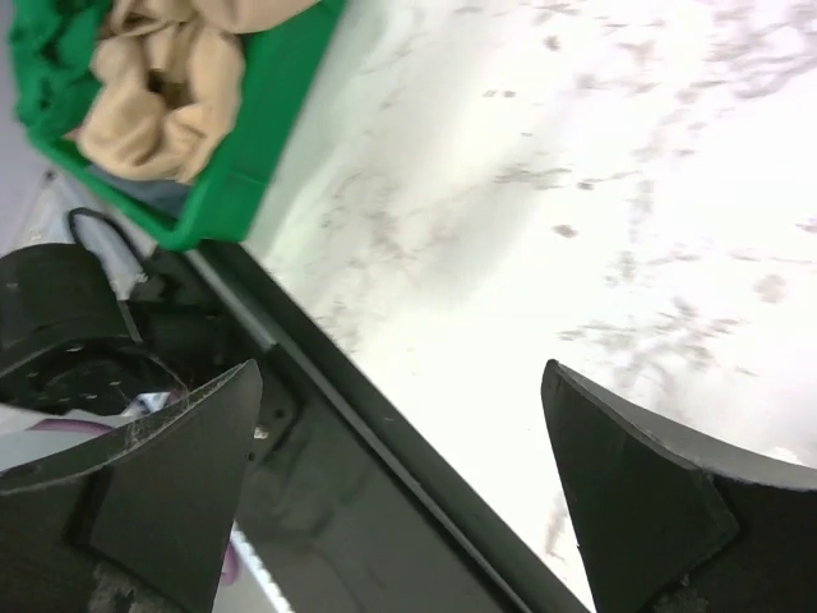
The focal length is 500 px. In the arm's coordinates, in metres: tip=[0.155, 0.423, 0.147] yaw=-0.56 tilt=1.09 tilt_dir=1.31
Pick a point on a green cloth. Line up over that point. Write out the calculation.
Green cloth: at (52, 37)
Going straight down, the gripper lands at: (524, 377)
Offset right in the image ≈ -0.303 m
Offset up in the image ≈ 0.242 m
Image right, in the arm's axes = (cos(yaw), sin(yaw)) = (cos(-0.56), sin(-0.56)) = (0.847, -0.531)
Image up, in the arm's axes = (-sin(yaw), cos(yaw)) = (0.531, 0.847)
Move = offset right × image right + offset up × image up = -0.303 × (0.847, -0.531) + 0.242 × (0.531, 0.847) = (-0.128, 0.366) m
Target = tip + move = (0.155, 0.423) + (-0.128, 0.366) = (0.027, 0.789) m
Distance to move = √((-0.128)² + 0.366²) = 0.388 m
Lined up before the move (within 0.02 m)? 0.388 ≥ 0.02, so no
